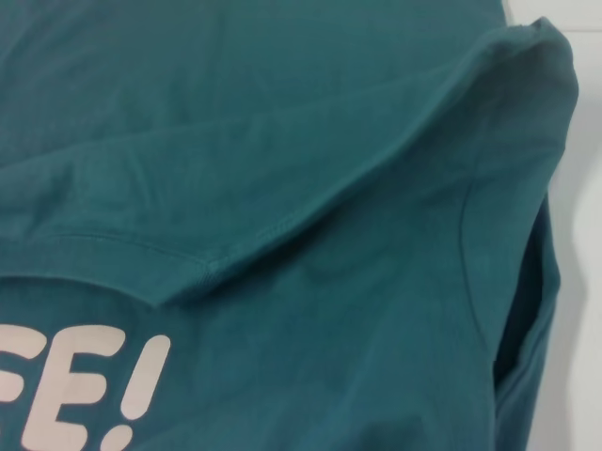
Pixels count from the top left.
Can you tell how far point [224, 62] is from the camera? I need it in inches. About 13.2 inches.
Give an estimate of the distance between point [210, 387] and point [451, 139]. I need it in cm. It comes to 14.8 centimeters.
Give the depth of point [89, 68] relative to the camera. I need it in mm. 359 millimeters.
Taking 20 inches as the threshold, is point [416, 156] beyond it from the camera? no
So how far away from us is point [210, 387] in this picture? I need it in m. 0.232 meters, roughly.
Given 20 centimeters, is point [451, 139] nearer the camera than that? no
